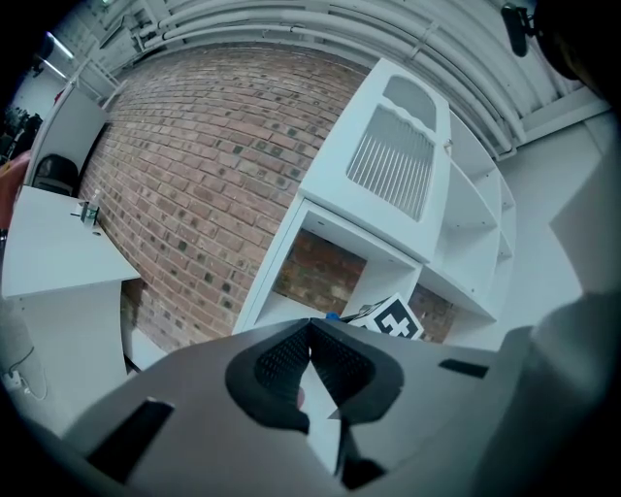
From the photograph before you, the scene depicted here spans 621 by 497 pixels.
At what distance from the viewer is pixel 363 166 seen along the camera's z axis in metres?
0.246

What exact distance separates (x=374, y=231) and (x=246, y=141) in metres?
0.641

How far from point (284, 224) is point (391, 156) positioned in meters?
0.260

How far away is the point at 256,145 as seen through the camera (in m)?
0.528

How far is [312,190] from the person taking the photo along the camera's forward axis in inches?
9.06

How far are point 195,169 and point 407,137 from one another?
775mm

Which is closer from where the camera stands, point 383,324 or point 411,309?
point 383,324

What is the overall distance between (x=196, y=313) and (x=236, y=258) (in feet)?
1.034

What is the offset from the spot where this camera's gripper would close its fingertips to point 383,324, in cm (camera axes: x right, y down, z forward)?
(7.7, 3.6, 3.7)

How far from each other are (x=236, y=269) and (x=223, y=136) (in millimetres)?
599

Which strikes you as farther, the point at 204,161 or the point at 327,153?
the point at 204,161

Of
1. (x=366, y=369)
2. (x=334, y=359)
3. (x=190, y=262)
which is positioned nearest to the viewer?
(x=366, y=369)

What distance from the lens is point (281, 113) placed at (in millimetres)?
536

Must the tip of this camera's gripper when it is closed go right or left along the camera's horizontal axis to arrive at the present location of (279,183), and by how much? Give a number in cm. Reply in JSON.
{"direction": "left", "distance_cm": 12.4}

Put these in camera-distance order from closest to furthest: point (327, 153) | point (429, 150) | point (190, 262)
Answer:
point (327, 153)
point (429, 150)
point (190, 262)

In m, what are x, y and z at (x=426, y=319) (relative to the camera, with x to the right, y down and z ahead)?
(0.622, 0.387, 0.613)

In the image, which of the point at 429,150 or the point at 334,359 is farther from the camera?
the point at 429,150

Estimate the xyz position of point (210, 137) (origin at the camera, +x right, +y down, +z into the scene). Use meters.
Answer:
(-0.463, -0.513, 0.507)

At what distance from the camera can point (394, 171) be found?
25.3 centimetres

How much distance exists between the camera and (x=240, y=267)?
1.725 ft

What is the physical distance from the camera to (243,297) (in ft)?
1.728

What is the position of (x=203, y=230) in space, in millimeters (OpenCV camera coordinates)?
(-426, -68, 511)

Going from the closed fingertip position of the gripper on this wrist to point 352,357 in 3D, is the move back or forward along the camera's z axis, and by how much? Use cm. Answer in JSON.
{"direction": "back", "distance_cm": 4.7}

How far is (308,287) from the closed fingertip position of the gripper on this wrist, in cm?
45.6

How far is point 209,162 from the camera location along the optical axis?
1.672ft

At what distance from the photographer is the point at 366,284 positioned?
430 mm

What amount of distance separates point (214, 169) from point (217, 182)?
70 mm
